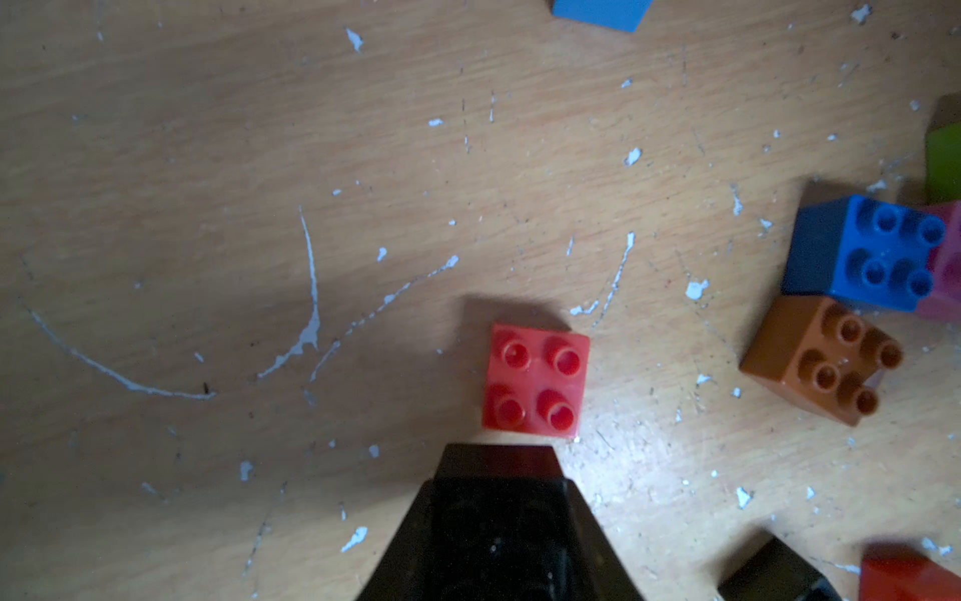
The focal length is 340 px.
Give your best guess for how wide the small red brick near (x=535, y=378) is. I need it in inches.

1.2 in

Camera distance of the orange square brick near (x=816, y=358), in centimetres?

11.3 cm

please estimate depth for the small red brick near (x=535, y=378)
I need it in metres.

0.108 m

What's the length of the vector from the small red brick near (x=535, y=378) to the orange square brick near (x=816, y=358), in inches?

3.7 in

